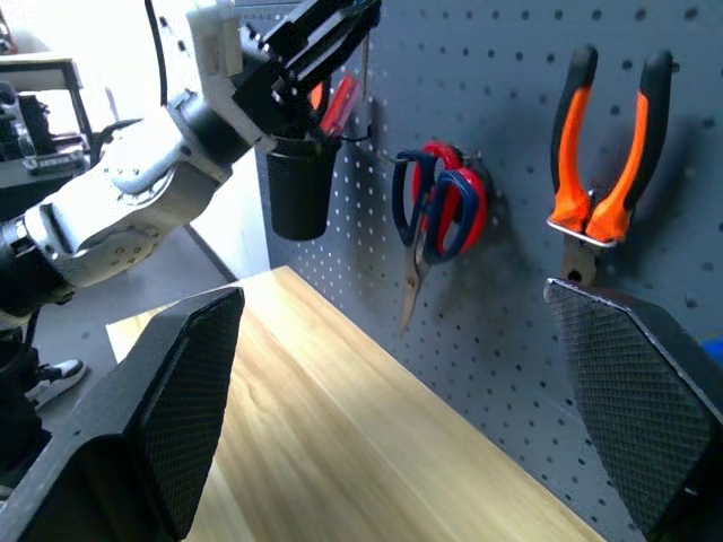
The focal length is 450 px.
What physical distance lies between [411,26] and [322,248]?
0.353 metres

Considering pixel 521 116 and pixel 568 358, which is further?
pixel 521 116

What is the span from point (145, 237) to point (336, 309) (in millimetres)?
398

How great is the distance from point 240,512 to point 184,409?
0.384 metres

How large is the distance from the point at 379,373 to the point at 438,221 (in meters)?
0.268

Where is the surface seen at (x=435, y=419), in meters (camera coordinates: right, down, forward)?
(0.088, 0.161, 0.474)

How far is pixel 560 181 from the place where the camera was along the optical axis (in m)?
0.250

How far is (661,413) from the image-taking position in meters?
0.067

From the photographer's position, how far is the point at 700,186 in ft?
0.752

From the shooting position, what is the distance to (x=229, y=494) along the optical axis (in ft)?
1.338

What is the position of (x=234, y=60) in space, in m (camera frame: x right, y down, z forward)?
(-0.065, -0.115, 0.241)

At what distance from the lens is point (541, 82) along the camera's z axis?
11.26 inches

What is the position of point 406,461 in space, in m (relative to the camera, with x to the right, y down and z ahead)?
(0.051, 0.188, 0.432)

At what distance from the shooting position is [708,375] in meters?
0.063

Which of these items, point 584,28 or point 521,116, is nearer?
point 584,28

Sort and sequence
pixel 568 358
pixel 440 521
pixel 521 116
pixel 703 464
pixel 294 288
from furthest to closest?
pixel 294 288
pixel 440 521
pixel 521 116
pixel 568 358
pixel 703 464

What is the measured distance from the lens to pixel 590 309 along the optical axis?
0.087 meters

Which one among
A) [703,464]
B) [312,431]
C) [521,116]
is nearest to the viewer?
[703,464]

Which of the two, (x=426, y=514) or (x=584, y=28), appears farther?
(x=426, y=514)

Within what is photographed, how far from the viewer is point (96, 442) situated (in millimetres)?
56

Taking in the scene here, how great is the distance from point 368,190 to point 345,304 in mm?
213

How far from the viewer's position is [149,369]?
0.066 metres

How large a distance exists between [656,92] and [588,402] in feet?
0.601
